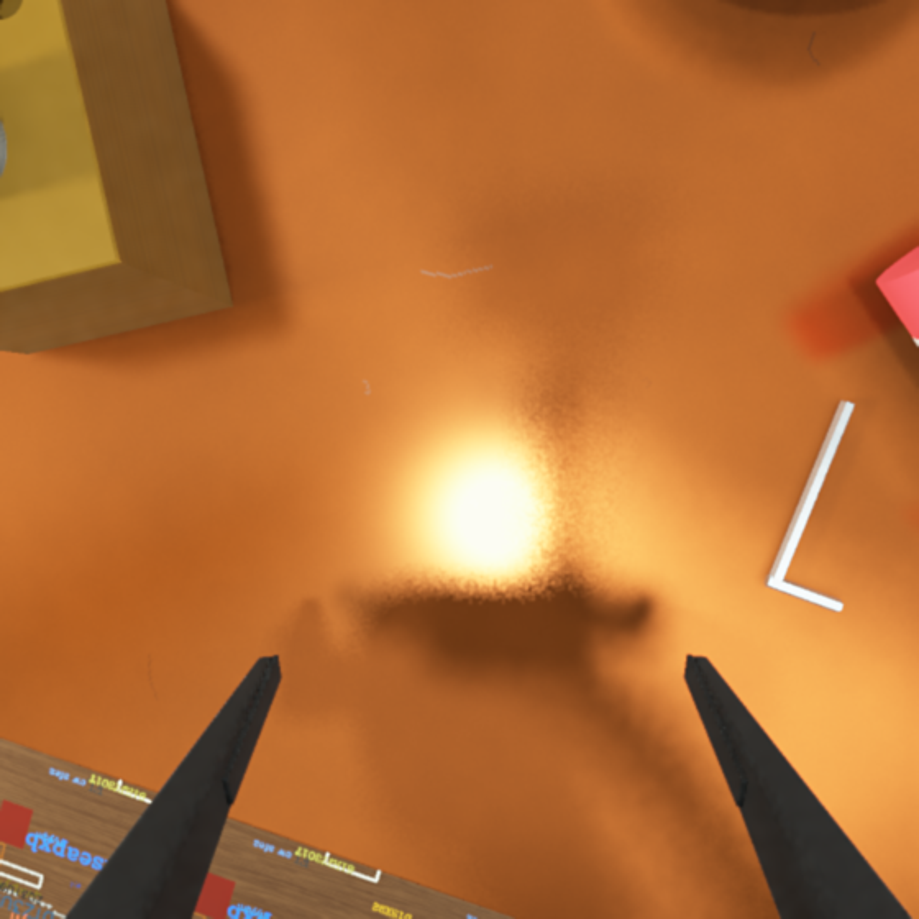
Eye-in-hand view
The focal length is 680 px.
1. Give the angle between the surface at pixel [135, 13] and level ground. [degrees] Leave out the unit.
90
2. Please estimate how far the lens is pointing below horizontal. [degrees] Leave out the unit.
84
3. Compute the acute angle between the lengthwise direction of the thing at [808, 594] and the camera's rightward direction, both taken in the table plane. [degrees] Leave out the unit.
70
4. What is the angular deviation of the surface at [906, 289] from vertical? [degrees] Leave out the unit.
2
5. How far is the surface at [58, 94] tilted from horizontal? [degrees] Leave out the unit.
0
